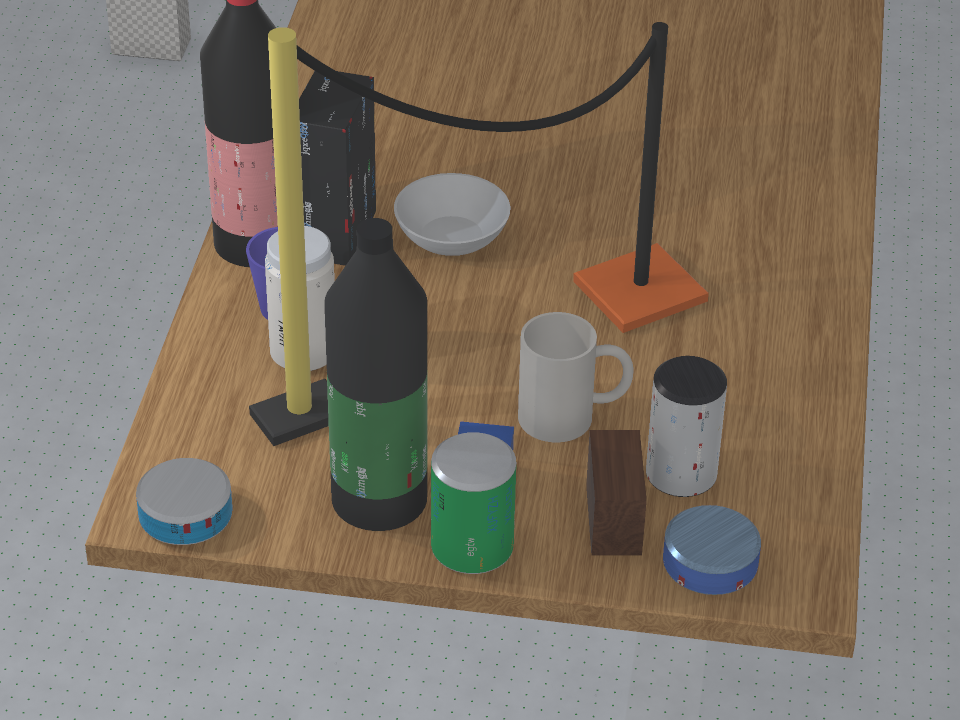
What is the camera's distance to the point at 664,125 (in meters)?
2.646

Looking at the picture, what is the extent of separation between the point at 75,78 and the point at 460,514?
214.6 cm

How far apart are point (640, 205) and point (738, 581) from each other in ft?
1.418

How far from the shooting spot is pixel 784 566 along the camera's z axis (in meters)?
2.133

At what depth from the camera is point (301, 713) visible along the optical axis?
2.970 metres

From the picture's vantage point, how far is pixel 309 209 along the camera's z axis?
241.3cm

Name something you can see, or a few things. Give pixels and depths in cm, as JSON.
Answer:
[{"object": "bottle", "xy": [377, 385], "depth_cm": 204.5}, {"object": "can", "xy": [184, 501], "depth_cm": 213.5}]

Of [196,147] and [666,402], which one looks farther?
[196,147]

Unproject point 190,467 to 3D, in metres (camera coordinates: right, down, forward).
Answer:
(-0.263, 0.098, 2.168)

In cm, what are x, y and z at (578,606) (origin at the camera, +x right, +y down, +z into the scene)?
(8.7, 21.7, 209.9)

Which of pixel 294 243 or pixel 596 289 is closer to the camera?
pixel 294 243

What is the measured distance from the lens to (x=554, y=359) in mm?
2188

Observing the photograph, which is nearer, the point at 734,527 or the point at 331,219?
the point at 734,527

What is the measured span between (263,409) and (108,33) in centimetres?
200.9

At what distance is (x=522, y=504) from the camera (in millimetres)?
2188

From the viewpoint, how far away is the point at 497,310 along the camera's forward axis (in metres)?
2.399

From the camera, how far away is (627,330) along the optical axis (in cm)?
237.3

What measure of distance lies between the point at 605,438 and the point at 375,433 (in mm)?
217
